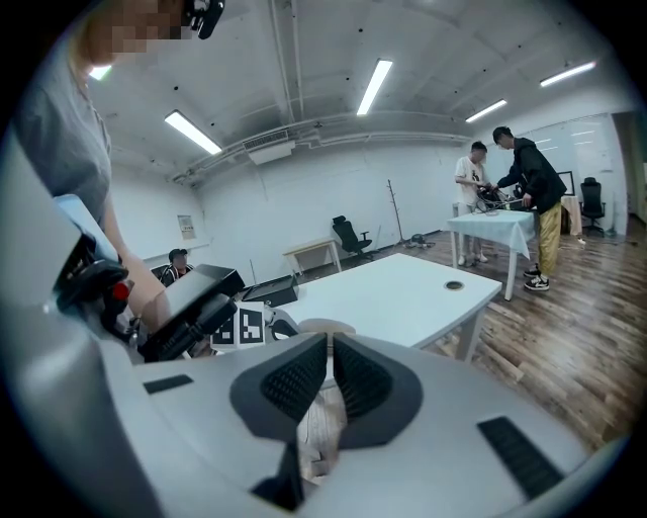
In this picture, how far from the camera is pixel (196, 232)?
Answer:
9.0 feet
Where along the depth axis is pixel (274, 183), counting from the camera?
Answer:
10.2 feet
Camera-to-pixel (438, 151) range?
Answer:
10.7 feet
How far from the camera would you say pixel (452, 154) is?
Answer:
10.9 feet
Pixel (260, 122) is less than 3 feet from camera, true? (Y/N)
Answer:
N
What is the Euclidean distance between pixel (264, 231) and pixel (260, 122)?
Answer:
7.3 feet
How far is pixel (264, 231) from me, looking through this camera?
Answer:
10.7 feet
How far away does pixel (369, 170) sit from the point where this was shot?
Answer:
10.6 feet
